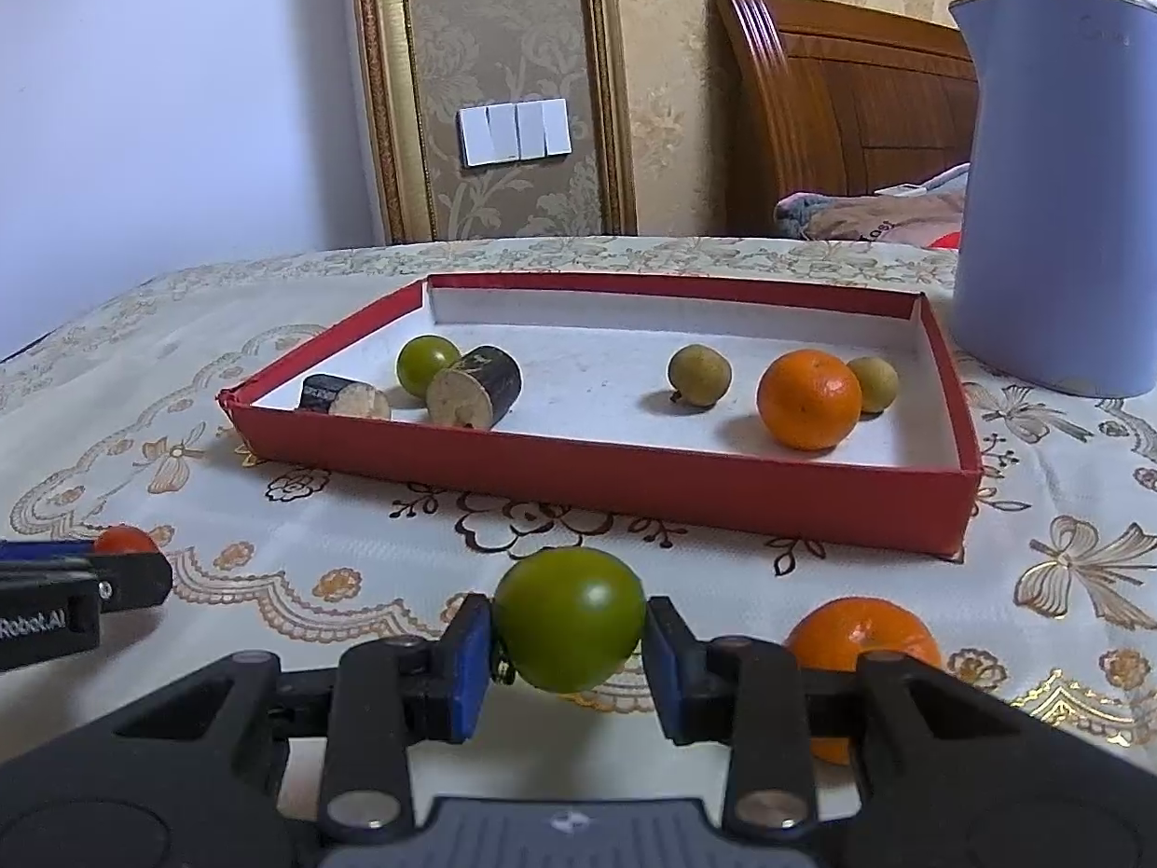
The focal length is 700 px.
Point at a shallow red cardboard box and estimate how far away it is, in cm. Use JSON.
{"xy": [587, 470], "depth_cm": 25.1}
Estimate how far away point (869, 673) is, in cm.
8.3
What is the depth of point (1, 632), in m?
0.12
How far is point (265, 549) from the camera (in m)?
0.26
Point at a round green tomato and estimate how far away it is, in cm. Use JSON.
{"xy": [570, 620], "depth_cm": 13.2}
